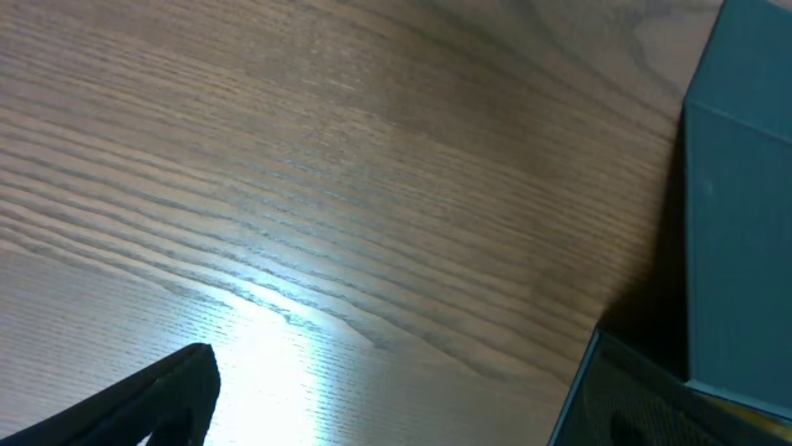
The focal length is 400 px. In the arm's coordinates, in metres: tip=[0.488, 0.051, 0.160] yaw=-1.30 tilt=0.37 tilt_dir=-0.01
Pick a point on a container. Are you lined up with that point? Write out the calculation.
Container: at (743, 186)
Where the gripper would land: (370, 251)
Offset right in the image ≈ 0.239 m
Offset up in the image ≈ 0.046 m
Image right, in the arm's axes = (cos(yaw), sin(yaw)) = (cos(-1.30), sin(-1.30)) = (0.267, -0.964)
Image up, in the arm's axes = (-sin(yaw), cos(yaw)) = (0.964, 0.267)
Move = offset right * image right + offset up * image up = 0.239 * (0.267, -0.964) + 0.046 * (0.964, 0.267) = (0.108, -0.218) m
New position = tip + move = (0.488, 0.051) + (0.108, -0.218) = (0.596, -0.167) m
Length of the move = sqrt(0.108^2 + (-0.218)^2) = 0.243 m
Lined up (within 0.02 m)? 0.243 >= 0.02, so no
